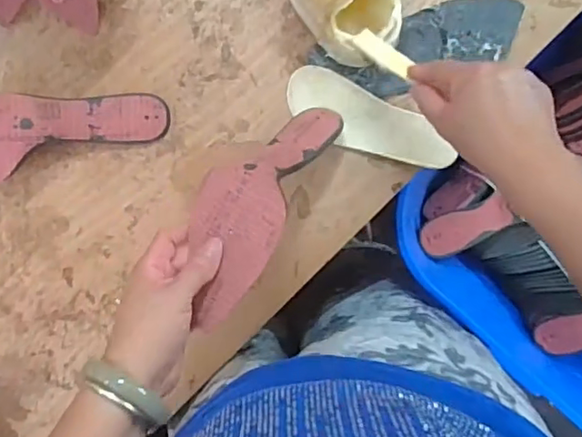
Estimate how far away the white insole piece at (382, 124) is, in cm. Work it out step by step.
Endpoints: (287, 83), (452, 164)
True size: about 19.1 cm
Apparent size = sqrt((452 - 287)^2 + (164 - 83)^2) = 184 px
Focal length: about 570 px
Distance from the camera = focal length * true size / apparent size = 570 * 19.1 / 184 = 59.2 cm
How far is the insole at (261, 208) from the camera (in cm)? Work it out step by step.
Endpoints: (315, 109), (194, 329)
True size: about 22.3 cm
Apparent size = sqrt((315 - 194)^2 + (329 - 109)^2) = 251 px
Distance from the camera = focal length * true size / apparent size = 570 * 22.3 / 251 = 50.6 cm
